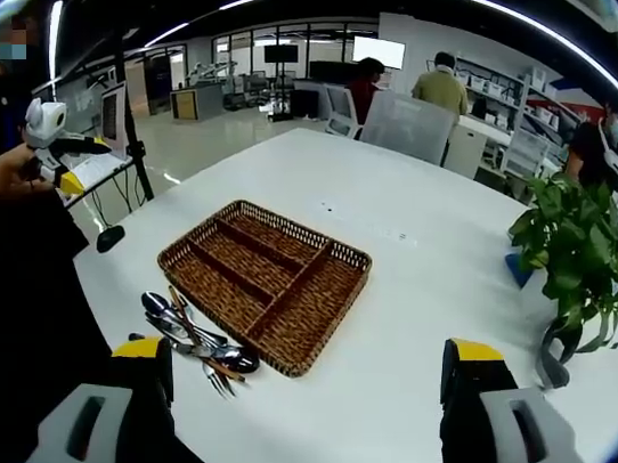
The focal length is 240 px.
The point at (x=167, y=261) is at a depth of 17 inches.
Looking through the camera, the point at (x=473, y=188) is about 32 inches away.
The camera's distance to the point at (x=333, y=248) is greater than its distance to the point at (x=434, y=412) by 9 inches.
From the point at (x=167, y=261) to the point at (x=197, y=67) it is 234 inches.
